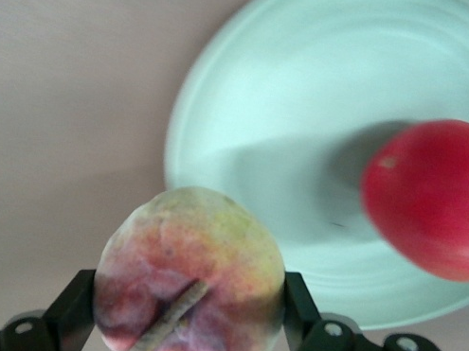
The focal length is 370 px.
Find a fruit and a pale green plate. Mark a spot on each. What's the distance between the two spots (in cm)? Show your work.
Fruit: pixel (189, 248), depth ≈ 12.8 cm
Pale green plate: pixel (382, 38), depth ≈ 19.3 cm
Gap across the image ≈ 13.5 cm
Depth gap = 19.3 - 12.8 = 6.5 cm
Straight-line distance = √(gap across the image² + depth gap²) = √(13.5² + 6.5²) = 15.0 cm
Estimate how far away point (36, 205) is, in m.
0.244
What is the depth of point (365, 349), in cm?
10.6
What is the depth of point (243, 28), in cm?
17.3
